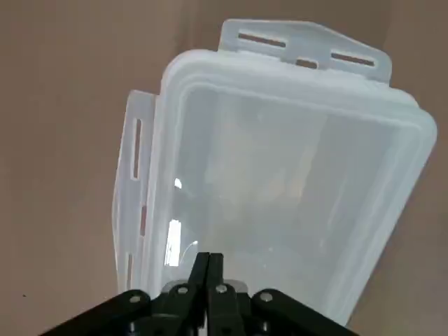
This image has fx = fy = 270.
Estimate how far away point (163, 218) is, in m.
0.21
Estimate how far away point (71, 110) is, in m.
0.26
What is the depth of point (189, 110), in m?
0.21
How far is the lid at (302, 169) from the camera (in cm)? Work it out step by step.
Physical span ~ 26.9 cm
Edges: (122, 143), (412, 186)
Span in the image = sqrt((412 - 122)**2 + (186 - 143)**2) = 293 px
Depth = focal length * physical span / span in the image = 270 * 26.9 / 293 = 24.8 cm
